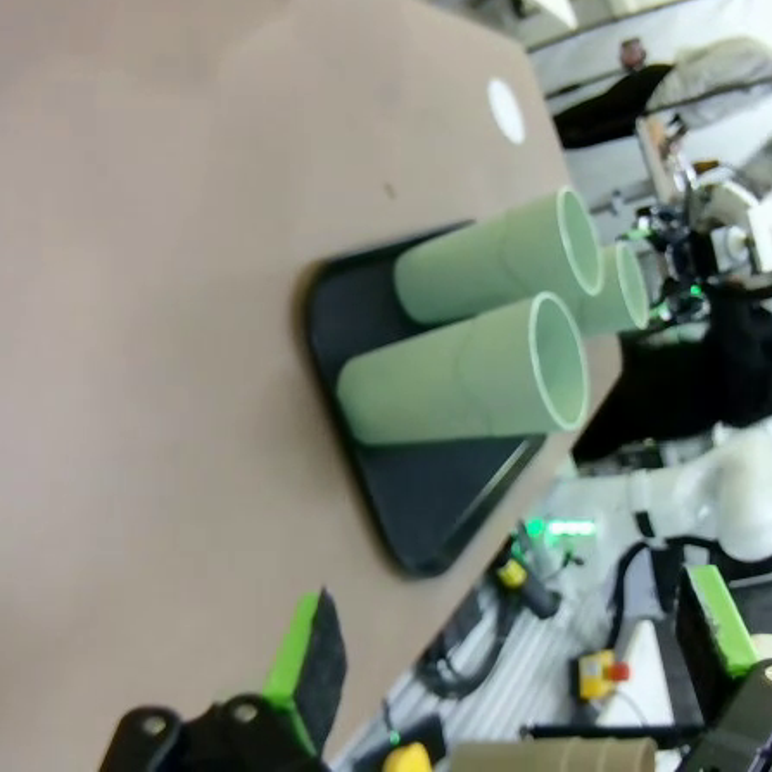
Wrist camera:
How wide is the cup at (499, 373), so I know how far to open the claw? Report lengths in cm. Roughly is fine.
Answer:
Close to 7 cm.
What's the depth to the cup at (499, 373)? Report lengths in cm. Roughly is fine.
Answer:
About 37 cm.
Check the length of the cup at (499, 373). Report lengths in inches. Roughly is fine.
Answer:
That's around 7 in.
